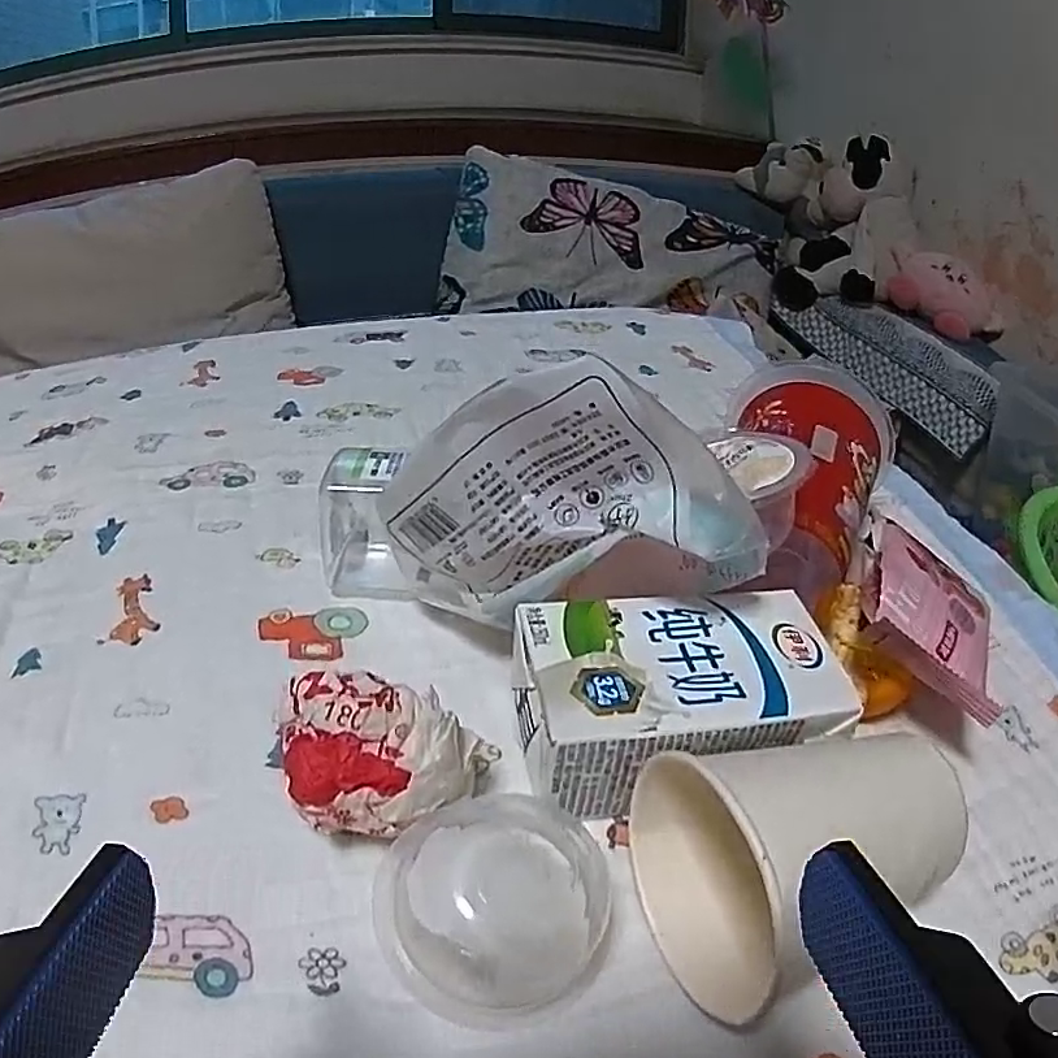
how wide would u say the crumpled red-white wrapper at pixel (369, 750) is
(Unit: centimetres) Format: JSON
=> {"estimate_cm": 6.0}
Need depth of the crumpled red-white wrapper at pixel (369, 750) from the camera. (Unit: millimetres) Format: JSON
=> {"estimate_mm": 222}
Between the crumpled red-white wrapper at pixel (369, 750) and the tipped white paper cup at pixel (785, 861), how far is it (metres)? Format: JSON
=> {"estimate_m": 0.115}
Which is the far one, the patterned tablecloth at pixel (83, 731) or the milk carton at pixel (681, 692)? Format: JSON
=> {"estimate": "patterned tablecloth"}
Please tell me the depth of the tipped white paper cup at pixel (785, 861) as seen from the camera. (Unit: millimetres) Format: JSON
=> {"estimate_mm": 171}
